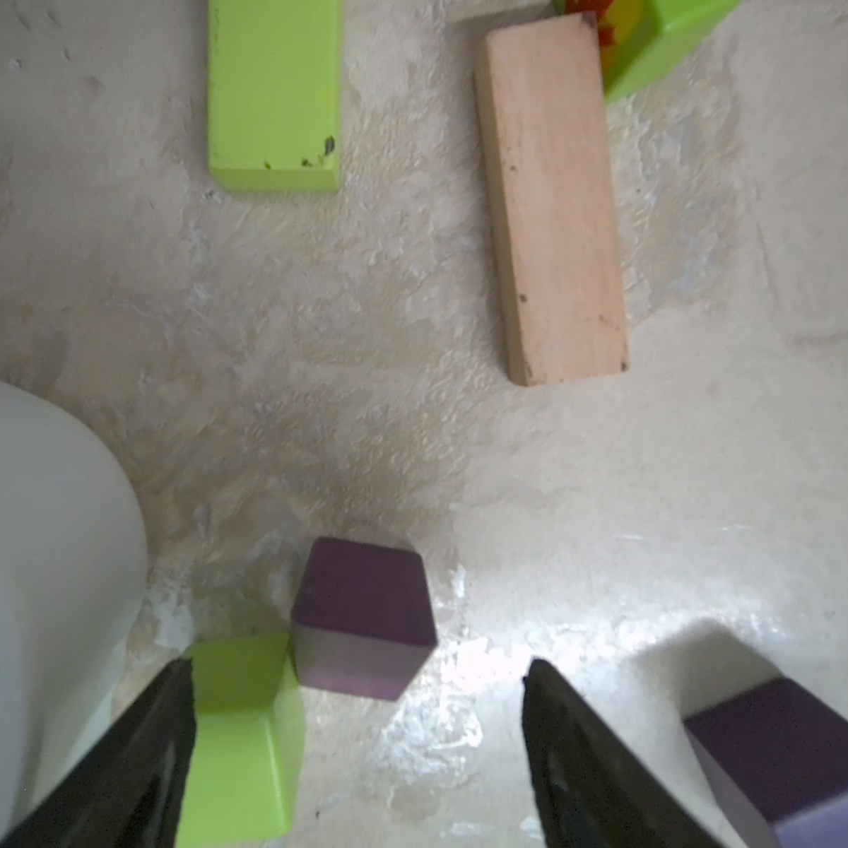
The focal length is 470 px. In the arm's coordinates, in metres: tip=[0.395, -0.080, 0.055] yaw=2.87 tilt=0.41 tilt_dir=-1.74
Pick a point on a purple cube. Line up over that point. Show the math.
Purple cube: at (362, 617)
Going straight down, the gripper lands at: (362, 671)
Error right in the image ≈ -0.001 m
Error up in the image ≈ 0.010 m
Image right, in the arm's axes = (cos(yaw), sin(yaw)) = (cos(2.87), sin(2.87)) = (-0.963, 0.268)
Image up, in the arm's axes = (-sin(yaw), cos(yaw)) = (-0.268, -0.963)
Move = error right × image right + error up × image up = -0.001 × (-0.963, 0.268) + 0.010 × (-0.268, -0.963) = (-0.002, -0.010) m
Target = tip + move = (0.395, -0.080) + (-0.002, -0.010) = (0.393, -0.090) m
Length of the move = √((-0.002)² + (-0.010)²) = 0.010 m
Lined up already (within 0.02 m)? 0.010 < 0.02, so yes
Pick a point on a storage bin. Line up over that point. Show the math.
Storage bin: at (57, 469)
Going straight down, the gripper lands at: (362, 671)
Error right in the image ≈ -0.061 m
Error up in the image ≈ 0.040 m
Image right, in the arm's axes = (cos(yaw), sin(yaw)) = (cos(2.87), sin(2.87)) = (-0.963, 0.268)
Image up, in the arm's axes = (-sin(yaw), cos(yaw)) = (-0.268, -0.963)
Move = error right × image right + error up × image up = -0.061 × (-0.963, 0.268) + 0.040 × (-0.268, -0.963) = (0.048, -0.055) m
Target = tip + move = (0.395, -0.080) + (0.048, -0.055) = (0.443, -0.135) m
Length of the move = √(0.048² + (-0.055)²) = 0.073 m
Lined up already (within 0.02 m)? 0.073 ≥ 0.02, so no
